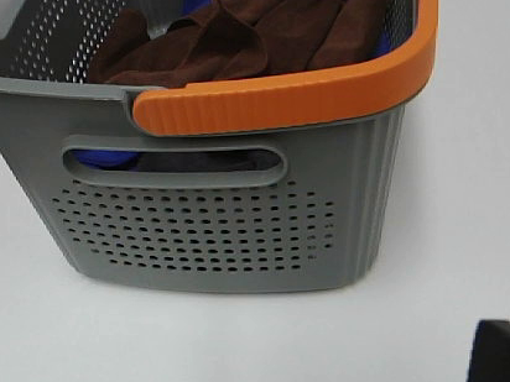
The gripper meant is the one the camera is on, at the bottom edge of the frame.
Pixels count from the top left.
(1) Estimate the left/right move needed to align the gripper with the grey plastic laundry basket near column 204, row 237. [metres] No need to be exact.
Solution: Around 0.01 metres to the left.
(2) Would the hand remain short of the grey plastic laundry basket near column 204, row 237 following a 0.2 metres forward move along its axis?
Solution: yes
